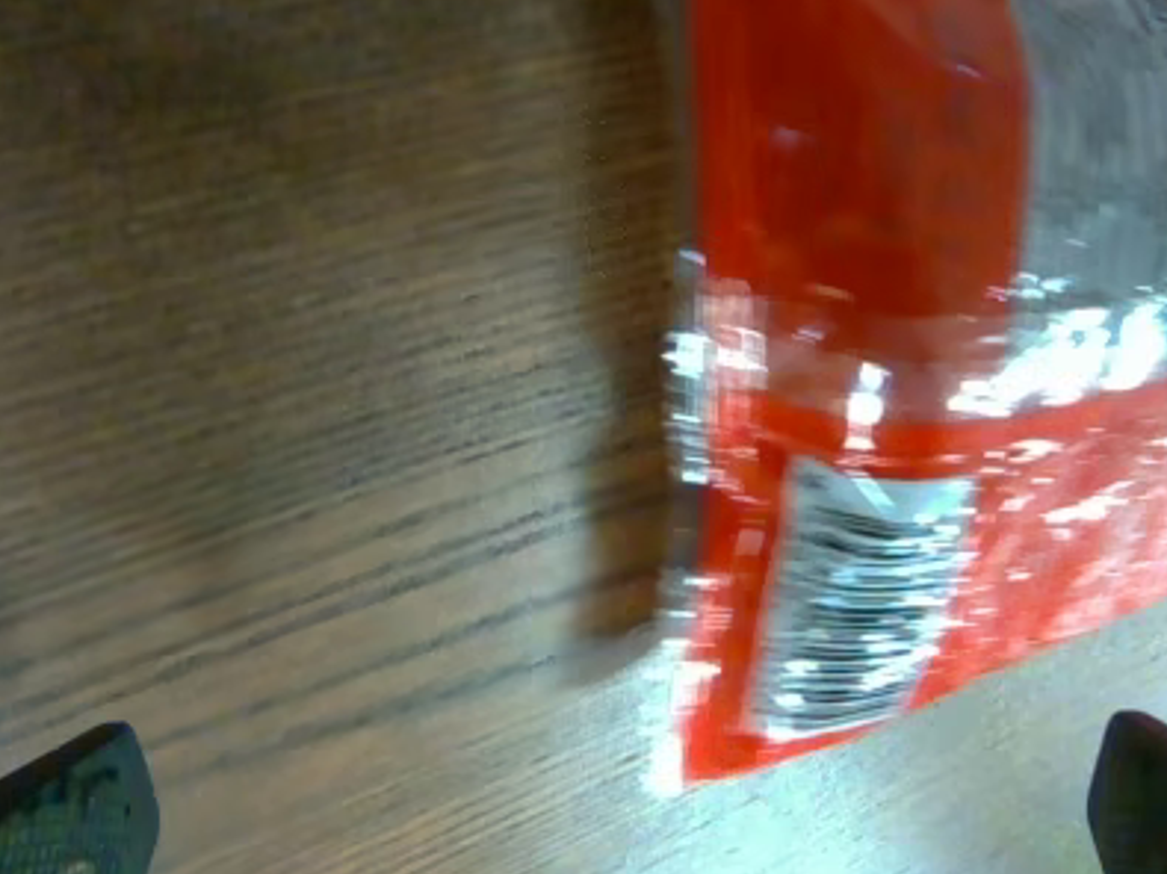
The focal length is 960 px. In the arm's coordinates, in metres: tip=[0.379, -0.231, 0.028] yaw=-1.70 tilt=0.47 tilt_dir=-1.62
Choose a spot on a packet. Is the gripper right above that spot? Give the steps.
Packet: pixel (1056, 184)
Where the gripper would land: (491, 584)
Error right in the image ≈ 0.062 m
Error up in the image ≈ 0.050 m
Image right, in the arm's axes = (cos(yaw), sin(yaw)) = (cos(-1.70), sin(-1.70)) = (-0.129, -0.992)
Image up, in the arm's axes = (-sin(yaw), cos(yaw)) = (0.992, -0.129)
Move = error right × image right + error up × image up = 0.062 × (-0.129, -0.992) + 0.050 × (0.992, -0.129) = (0.042, -0.068) m
Goal = tip + move = (0.379, -0.231) + (0.042, -0.068) = (0.421, -0.299) m
Length of the move = √(0.042² + (-0.068)²) = 0.080 m
Lined up (within 0.02 m)? 0.080 ≥ 0.02, so no
